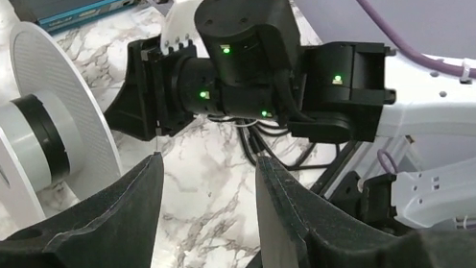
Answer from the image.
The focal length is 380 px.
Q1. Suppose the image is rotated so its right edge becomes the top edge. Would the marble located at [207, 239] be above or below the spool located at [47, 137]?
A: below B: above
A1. B

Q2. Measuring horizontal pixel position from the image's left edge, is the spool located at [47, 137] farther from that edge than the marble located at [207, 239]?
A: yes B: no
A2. B

